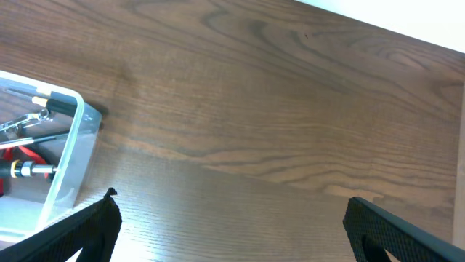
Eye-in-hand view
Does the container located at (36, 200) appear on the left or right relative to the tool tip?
left
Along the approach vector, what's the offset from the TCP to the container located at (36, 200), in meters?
0.209 m
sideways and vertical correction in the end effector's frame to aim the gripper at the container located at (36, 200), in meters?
left: 0.300 m / down: 0.178 m
